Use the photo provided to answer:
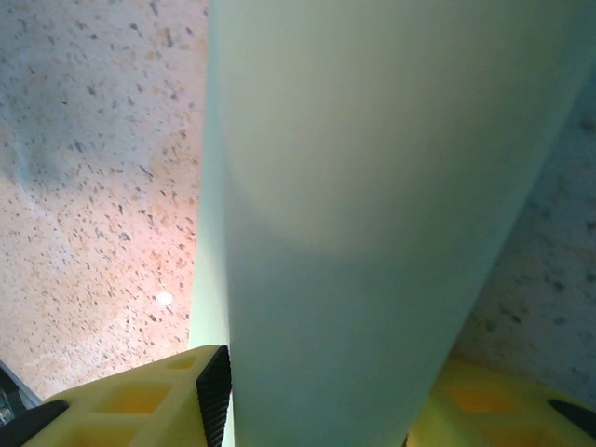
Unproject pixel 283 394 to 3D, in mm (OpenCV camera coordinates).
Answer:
(-4, 39, 85)

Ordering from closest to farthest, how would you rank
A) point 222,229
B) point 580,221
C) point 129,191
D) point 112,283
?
1. point 580,221
2. point 222,229
3. point 129,191
4. point 112,283

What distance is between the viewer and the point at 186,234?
4.74 inches

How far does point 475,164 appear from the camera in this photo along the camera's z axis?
0.061 meters

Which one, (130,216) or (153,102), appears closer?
(153,102)

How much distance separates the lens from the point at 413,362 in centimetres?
7.3

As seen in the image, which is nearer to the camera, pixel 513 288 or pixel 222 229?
pixel 513 288

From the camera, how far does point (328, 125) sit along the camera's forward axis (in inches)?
2.64

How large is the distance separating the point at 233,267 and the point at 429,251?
0.157 ft

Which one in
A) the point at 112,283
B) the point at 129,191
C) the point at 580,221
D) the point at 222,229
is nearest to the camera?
the point at 580,221

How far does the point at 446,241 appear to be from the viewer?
0.066 meters

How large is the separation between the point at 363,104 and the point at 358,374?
5.4 centimetres

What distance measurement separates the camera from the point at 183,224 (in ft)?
0.392

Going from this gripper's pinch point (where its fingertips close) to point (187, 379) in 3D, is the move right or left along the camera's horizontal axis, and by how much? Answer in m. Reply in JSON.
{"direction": "left", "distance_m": 0.023}

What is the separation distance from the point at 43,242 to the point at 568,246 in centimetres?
22.3

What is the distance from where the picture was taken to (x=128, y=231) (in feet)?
0.458

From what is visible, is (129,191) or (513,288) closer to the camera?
(513,288)

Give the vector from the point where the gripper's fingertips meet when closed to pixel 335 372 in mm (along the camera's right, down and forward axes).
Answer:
(6, -4, -15)

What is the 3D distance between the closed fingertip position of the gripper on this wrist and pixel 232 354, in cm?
1.9

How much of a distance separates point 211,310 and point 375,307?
70 mm

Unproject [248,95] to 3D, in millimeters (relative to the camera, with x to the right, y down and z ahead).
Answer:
(-11, -29, 79)

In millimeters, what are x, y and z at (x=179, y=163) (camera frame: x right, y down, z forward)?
(-36, -19, 110)

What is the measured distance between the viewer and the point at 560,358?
0.070 m

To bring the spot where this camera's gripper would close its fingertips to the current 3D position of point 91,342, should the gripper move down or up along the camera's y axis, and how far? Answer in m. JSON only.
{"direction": "down", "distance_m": 0.030}

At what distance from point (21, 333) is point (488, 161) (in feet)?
1.107

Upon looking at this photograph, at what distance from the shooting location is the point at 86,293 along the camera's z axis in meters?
0.184

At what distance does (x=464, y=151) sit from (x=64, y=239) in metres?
0.183
